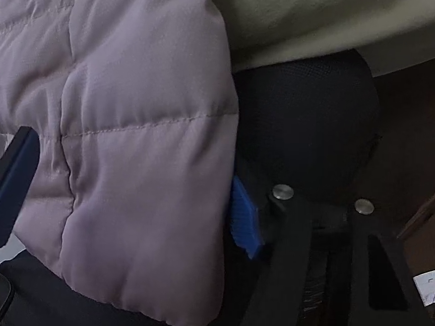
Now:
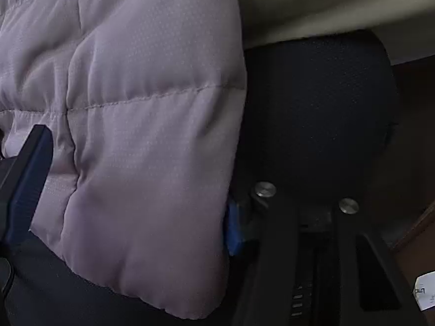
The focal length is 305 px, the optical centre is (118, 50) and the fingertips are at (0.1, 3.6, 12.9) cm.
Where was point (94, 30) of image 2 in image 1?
[86, 58]
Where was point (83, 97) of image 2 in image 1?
[76, 123]
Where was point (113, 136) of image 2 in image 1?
[108, 162]
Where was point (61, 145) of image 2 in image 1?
[56, 170]
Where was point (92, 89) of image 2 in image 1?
[85, 116]
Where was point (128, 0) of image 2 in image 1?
[119, 30]
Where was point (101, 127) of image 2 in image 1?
[96, 153]
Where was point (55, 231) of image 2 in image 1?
[53, 251]
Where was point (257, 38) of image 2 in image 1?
[243, 62]
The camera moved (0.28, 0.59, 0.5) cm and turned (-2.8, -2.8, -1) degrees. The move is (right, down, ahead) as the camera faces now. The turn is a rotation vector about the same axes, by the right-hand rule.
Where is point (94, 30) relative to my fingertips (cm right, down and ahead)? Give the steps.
Same point in image 1: (86, 58)
Lens distortion: small
Without the rotation = (86, 58) rotated by (2.8, 2.8, 1) degrees = (101, 43)
Shift in y = 43 − 30 = 13 px
Pixels from centre = 43 − 50 = -7 px
Depth = (focal length × move down − pixels from centre × move ahead) ÷ shift = (305 × 0.59 − (-7) × 0.5) ÷ 13 = (179.95 − (-3.5)) ÷ 13 = 183.45 ÷ 13 = 14.1 cm
Right of the camera = (x − centre x) × depth ÷ focal length = (94 − 118) × 14.1 ÷ 305 = -1.1 cm
Down from the camera = (y − centre y) × depth ÷ focal length = (30 − 50) × 14.1 ÷ 305 = -0.9 cm
From the fingertips = (right, down, depth) − fingertips = (-1.1, -0.9, 14.1) − (0.1, 3.6, 12.9) = (-1.2, -4.5, 1.2) cm
Between the fingers? no
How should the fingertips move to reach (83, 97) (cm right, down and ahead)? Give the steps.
Same point in image 1: (76, 123)
Lens distortion: small
Without the rotation = (76, 123) rotated by (2.8, 2.8, 1) degrees = (90, 106)
Shift in y = 106 − 97 = 9 px, too small to triangulate
Depth ≈ 13.0 cm
Right of the camera = (x − centre x) × depth ÷ focal length = (83 − 118) × 13.0 ÷ 305 = -1.5 cm
Down from the camera = (y − centre y) × depth ÷ focal length = (97 − 50) × 13.0 ÷ 305 = 2.0 cm
From the fingertips = (right, down, depth) − fingertips = (-1.5, 2.0, 13.0) − (0.1, 3.6, 12.9) = (-1.6, -1.6, 0.1) cm
Between the fingers? maybe
